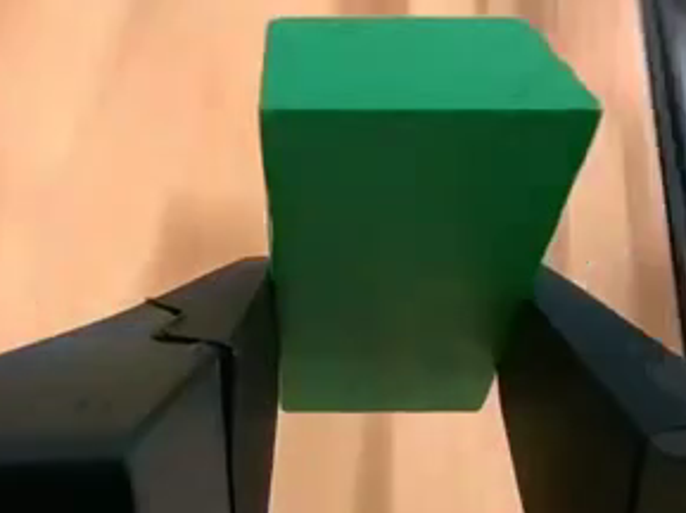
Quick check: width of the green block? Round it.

3 cm

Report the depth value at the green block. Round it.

8 cm

